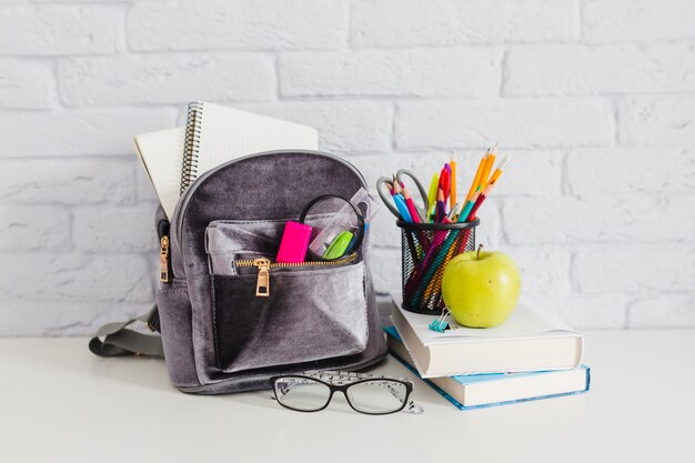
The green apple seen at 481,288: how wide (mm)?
I'd estimate 80 mm.
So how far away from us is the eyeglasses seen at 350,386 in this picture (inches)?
About 41.1 in.
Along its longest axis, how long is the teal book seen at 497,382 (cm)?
It's 19.2 cm long.
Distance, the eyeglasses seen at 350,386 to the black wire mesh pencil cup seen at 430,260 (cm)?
Somewhere around 18.4 cm.
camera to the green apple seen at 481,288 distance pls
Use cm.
That's 107.3 cm.
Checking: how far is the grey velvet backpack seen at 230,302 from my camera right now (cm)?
Roughly 104.9 cm from the viewpoint.
